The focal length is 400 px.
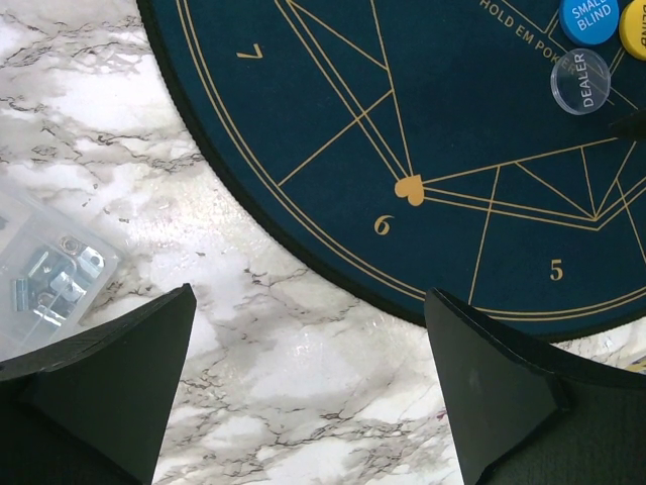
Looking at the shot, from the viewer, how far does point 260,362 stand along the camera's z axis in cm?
28.0

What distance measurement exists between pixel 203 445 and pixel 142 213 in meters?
0.165

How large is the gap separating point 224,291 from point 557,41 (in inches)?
12.58

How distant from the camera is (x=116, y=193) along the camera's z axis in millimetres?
259

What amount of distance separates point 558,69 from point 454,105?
94mm

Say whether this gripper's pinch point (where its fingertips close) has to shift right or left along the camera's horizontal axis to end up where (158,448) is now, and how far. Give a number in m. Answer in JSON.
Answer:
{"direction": "left", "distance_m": 0.043}

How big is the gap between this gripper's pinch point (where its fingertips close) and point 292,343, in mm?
144

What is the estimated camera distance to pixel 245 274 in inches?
10.85

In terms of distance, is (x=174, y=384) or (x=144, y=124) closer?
(x=174, y=384)

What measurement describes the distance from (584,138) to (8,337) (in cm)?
43.5

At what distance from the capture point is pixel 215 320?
273mm

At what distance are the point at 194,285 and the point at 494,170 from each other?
0.237 m

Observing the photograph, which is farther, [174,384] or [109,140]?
[109,140]

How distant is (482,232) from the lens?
0.302 m

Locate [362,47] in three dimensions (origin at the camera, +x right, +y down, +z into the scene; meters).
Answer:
(0.026, -0.143, 0.281)

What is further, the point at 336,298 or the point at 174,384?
the point at 336,298

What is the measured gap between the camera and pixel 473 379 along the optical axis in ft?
0.337

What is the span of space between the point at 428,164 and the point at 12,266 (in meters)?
0.284

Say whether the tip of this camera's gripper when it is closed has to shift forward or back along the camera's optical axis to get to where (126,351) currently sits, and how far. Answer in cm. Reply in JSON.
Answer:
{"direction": "back", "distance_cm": 5.0}

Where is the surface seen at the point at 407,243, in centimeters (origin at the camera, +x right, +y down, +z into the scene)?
(5.9, -0.3, 29.1)

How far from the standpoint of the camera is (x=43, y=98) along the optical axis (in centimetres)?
25.0

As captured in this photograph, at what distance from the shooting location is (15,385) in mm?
64

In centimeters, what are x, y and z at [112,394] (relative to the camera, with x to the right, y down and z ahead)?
(-5.1, 3.5, 9.3)

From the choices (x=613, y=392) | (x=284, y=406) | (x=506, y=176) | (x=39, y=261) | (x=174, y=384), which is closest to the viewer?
(x=613, y=392)

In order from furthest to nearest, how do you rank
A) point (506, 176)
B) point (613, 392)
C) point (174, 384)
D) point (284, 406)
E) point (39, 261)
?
1. point (506, 176)
2. point (284, 406)
3. point (39, 261)
4. point (174, 384)
5. point (613, 392)

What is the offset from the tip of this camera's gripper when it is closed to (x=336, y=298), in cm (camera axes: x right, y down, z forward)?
(1.4, 1.8, 13.8)

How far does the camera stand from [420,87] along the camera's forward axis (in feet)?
0.951
